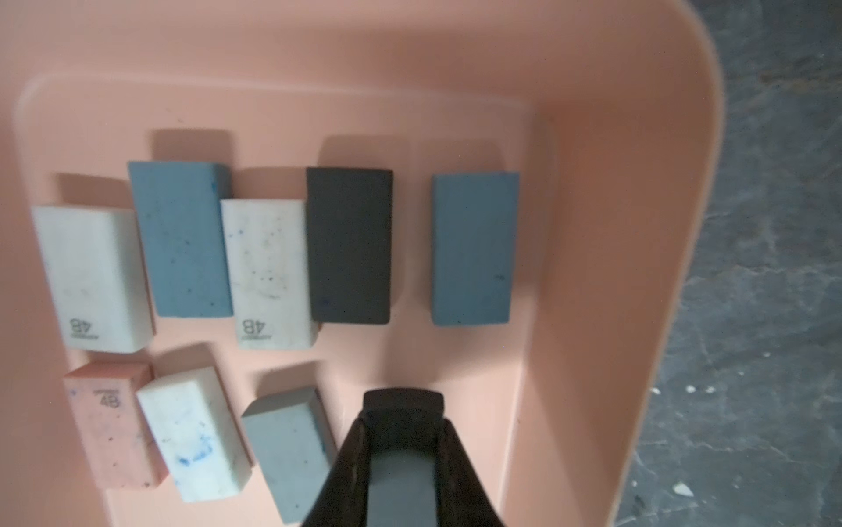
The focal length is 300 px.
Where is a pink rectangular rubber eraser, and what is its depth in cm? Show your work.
Position in the image: (121, 451)
Edge pixels: (105, 363), (125, 488)
Span in pixels = √((125 − 105)² + (488 − 363)²) = 127 px
Real span ≈ 4.7 cm
Depth = focal length × real span ÷ span in pixels = 300 × 4.7 ÷ 127 = 11.1 cm
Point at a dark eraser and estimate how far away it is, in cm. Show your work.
Position in the image: (349, 194)
Edge pixels: (346, 322), (350, 168)
Span in pixels = √((350 − 346)² + (322 − 168)²) = 154 px
Real span ≈ 4.5 cm
Depth = focal length × real span ÷ span in pixels = 300 × 4.5 ÷ 154 = 8.8 cm
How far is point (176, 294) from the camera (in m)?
0.093
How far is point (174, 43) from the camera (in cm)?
7.5
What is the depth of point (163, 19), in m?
0.067
